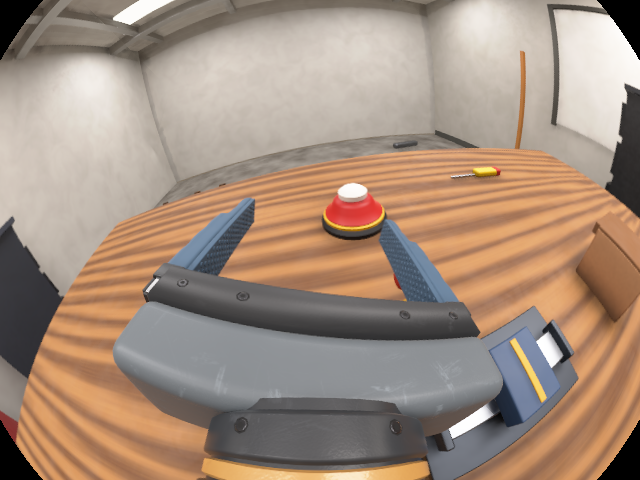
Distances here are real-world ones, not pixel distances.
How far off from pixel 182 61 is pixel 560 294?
17.296 feet

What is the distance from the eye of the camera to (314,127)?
13.316 feet

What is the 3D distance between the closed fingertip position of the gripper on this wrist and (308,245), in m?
0.15

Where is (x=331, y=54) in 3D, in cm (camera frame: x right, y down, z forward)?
(21.9, -353.3, 316.8)

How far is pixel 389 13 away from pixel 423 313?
5431 mm

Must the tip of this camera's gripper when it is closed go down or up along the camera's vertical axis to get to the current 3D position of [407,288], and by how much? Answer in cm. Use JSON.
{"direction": "down", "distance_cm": 5.2}

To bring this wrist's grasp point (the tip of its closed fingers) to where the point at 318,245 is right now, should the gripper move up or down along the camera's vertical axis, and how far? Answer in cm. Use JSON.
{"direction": "down", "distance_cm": 2.8}

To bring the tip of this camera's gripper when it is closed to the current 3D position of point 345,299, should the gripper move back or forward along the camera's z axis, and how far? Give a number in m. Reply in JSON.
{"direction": "back", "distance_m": 0.129}

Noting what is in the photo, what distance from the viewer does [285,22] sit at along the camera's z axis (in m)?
2.64

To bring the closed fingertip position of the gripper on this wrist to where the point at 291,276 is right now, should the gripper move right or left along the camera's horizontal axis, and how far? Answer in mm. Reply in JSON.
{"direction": "left", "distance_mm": 39}

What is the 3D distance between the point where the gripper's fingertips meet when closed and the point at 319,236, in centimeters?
15.8

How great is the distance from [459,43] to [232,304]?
4933 millimetres

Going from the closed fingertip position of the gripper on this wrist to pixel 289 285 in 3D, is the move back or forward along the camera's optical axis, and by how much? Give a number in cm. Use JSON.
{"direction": "forward", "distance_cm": 8.2}

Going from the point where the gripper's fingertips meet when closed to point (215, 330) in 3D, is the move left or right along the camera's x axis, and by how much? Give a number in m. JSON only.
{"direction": "left", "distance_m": 0.029}

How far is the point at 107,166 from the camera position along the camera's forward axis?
2.01 m

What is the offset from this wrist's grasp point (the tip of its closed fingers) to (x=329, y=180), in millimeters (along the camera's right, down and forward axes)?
(25, -131, 335)

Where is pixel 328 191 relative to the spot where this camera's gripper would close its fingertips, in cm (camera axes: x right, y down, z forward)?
(2.0, -9.1, 28.6)

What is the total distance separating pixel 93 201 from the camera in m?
1.76

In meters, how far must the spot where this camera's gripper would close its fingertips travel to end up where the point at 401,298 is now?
0.14

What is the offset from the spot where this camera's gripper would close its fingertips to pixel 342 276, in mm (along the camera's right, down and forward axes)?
(31, 67, 82)
